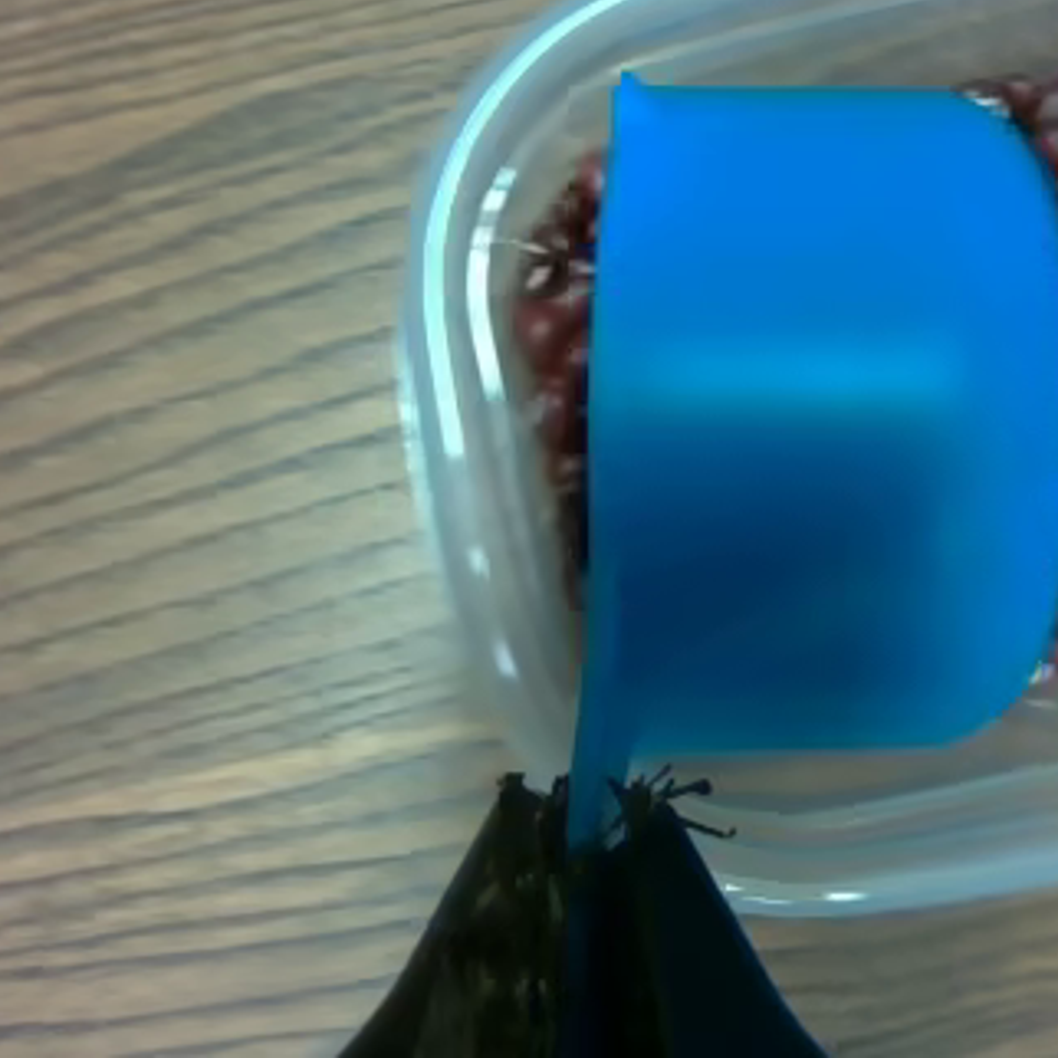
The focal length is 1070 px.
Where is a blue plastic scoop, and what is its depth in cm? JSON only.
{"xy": [836, 415], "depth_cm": 10.1}
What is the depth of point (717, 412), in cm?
10.0
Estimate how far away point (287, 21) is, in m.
0.198
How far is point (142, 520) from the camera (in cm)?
19.5
